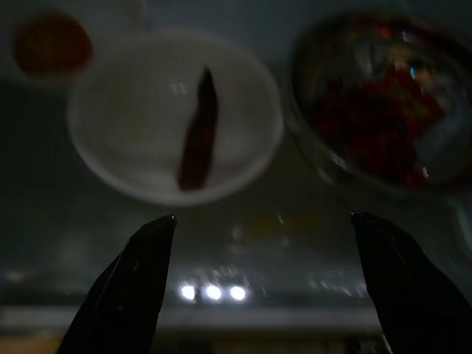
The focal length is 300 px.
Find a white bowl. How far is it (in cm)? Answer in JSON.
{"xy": [133, 102], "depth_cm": 25.7}
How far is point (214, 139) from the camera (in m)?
0.251
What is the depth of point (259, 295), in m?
0.213
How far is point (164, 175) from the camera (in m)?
0.236
